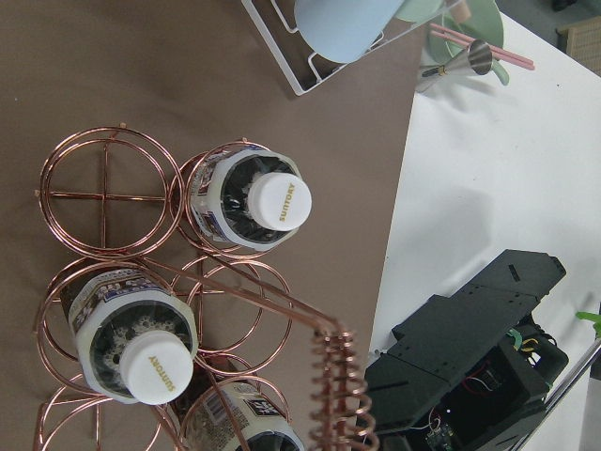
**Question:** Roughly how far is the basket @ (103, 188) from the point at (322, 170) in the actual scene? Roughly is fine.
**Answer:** ~22 cm.

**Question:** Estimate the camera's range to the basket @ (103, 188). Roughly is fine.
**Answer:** ~38 cm.

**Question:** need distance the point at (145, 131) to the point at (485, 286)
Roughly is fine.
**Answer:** ~53 cm.

